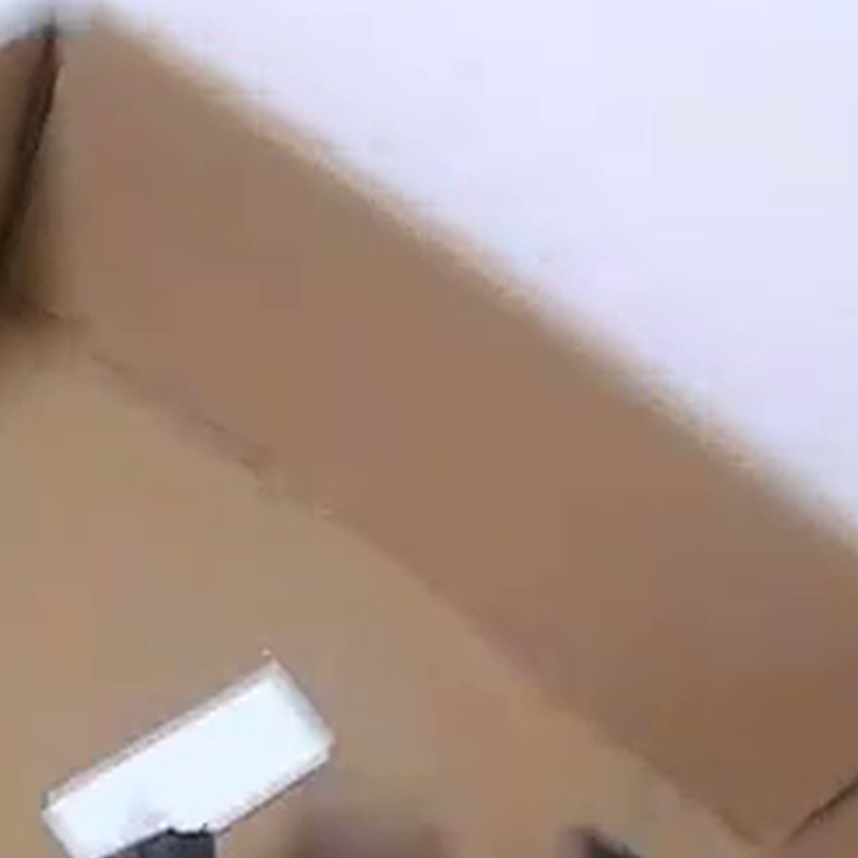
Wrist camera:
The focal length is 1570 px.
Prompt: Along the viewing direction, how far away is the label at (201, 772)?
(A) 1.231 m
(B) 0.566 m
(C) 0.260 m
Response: (C)

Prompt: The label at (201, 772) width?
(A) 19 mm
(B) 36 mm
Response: (A)

